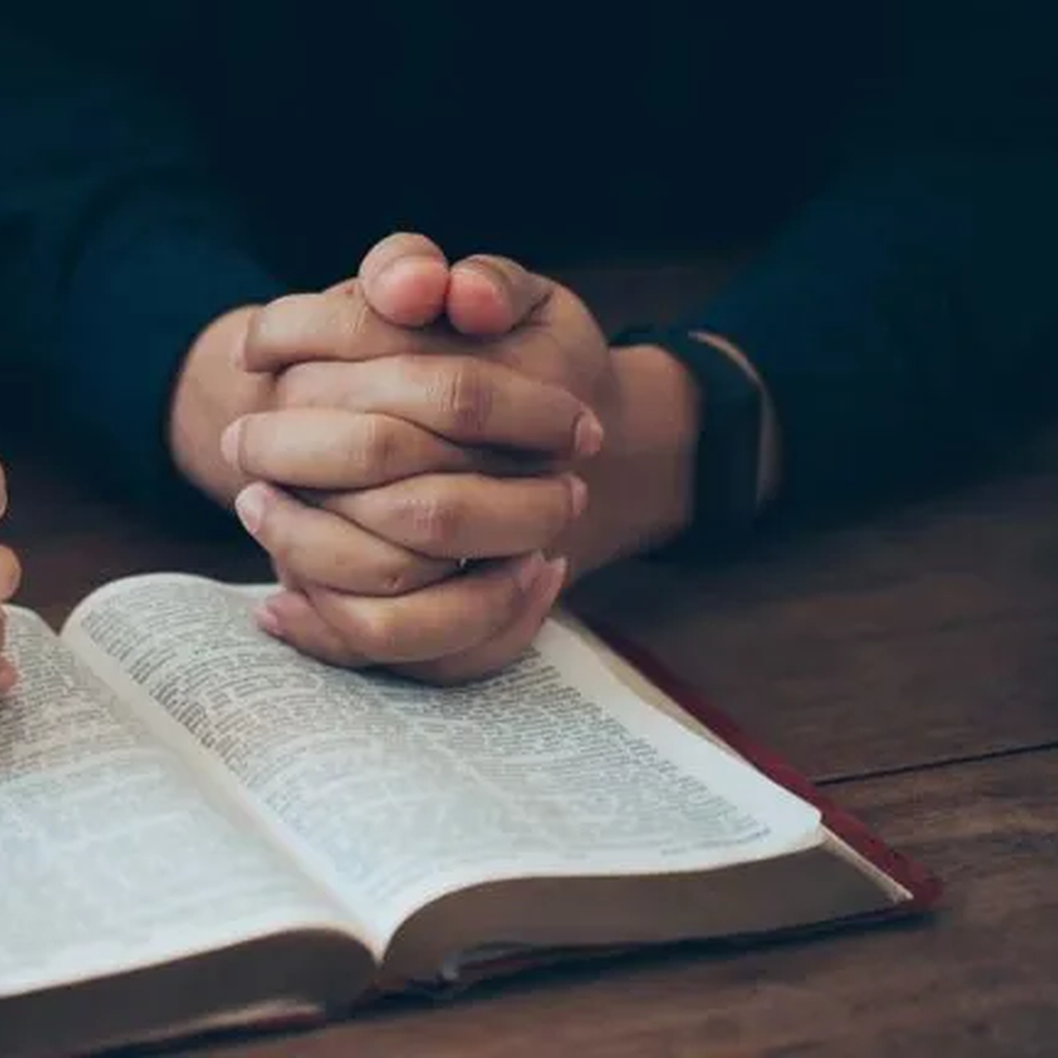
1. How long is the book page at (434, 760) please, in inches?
7.7 inches.
